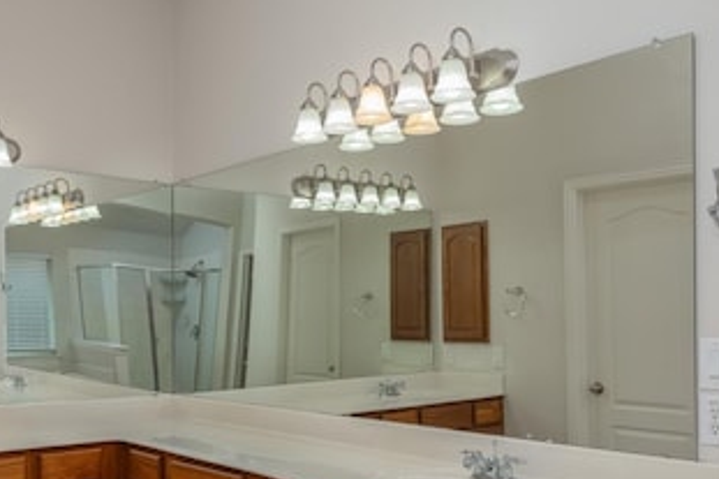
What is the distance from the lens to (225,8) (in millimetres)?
3807

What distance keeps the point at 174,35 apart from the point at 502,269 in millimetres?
2380

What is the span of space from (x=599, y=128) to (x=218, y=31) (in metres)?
2.12

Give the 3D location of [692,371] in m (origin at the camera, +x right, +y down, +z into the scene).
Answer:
(0.82, 0.33, 2.06)

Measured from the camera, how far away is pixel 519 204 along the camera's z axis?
8.16 feet

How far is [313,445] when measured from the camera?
3.01 meters

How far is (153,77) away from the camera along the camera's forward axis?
159 inches

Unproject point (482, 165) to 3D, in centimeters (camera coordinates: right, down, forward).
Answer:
(37, -22, 258)

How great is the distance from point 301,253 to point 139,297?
1.00 metres

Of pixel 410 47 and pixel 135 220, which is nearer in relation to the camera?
pixel 410 47

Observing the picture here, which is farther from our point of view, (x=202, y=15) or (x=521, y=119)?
(x=202, y=15)

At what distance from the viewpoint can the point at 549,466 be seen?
2299 millimetres

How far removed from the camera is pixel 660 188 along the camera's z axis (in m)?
2.16

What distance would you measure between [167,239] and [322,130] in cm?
123

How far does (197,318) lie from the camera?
12.2 ft

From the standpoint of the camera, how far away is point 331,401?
305 centimetres

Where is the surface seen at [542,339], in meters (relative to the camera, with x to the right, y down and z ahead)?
(0.53, 0.29, 2.39)

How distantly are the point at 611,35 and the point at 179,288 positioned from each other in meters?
2.30

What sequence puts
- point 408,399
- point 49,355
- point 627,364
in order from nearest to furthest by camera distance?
point 627,364 → point 408,399 → point 49,355

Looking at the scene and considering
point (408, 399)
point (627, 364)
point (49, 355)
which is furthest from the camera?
point (49, 355)

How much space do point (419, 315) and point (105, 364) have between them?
1.67m

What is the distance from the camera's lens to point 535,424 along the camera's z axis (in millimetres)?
2366

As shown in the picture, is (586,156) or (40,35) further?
(40,35)
